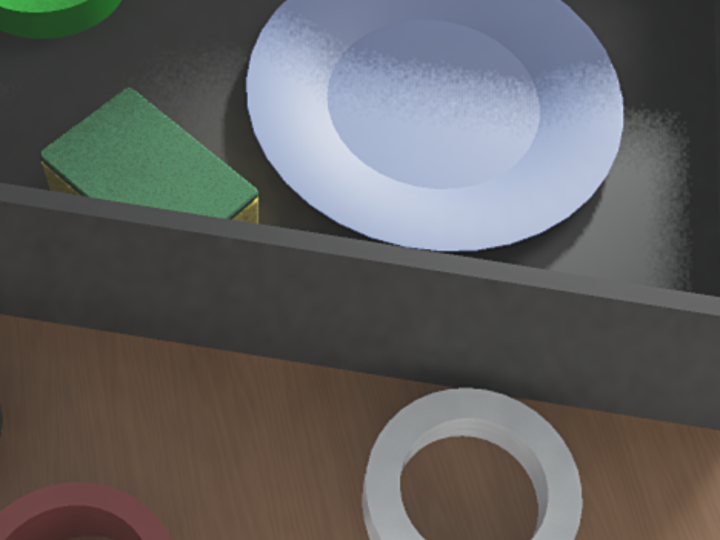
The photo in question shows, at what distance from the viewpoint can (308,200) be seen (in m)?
0.654

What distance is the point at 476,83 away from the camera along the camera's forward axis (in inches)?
28.43

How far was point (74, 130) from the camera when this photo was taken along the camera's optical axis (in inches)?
25.19

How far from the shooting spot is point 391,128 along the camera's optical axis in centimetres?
69.9

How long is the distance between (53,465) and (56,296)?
0.089m

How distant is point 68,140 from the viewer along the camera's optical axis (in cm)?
63.6

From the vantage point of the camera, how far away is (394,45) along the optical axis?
2.406ft

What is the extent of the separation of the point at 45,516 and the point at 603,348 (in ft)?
0.928

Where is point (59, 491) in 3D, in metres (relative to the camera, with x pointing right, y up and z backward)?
(-0.142, -0.105, -0.523)

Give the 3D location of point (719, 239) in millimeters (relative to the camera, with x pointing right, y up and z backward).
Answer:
(217, 19, -679)

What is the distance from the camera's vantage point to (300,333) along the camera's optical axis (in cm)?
58.9

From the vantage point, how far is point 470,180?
683mm

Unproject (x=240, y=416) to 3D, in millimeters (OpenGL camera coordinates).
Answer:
(-64, -79, -601)

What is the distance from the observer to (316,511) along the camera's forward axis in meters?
0.577

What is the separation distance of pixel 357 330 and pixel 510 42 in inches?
10.34
